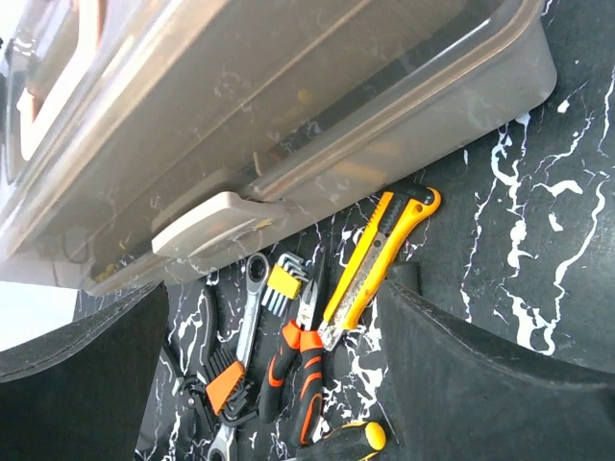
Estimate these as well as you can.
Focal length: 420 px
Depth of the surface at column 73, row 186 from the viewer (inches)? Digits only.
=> 8.7
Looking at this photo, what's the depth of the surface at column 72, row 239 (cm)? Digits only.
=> 27.2
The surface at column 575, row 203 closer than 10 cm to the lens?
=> no
